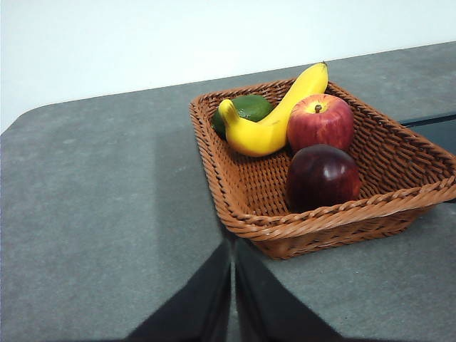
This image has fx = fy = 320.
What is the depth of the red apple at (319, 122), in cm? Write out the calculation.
True size ≈ 6.6 cm
Edges: (288, 123), (354, 121)
Size in pixels = sqrt((354 - 288)^2 + (123 - 121)^2) = 66 px
Depth = focal length * true size / size in pixels = 320 * 6.6 / 66 = 32.0 cm
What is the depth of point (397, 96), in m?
0.54
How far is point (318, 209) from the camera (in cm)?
22.0
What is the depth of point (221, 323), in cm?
9.8
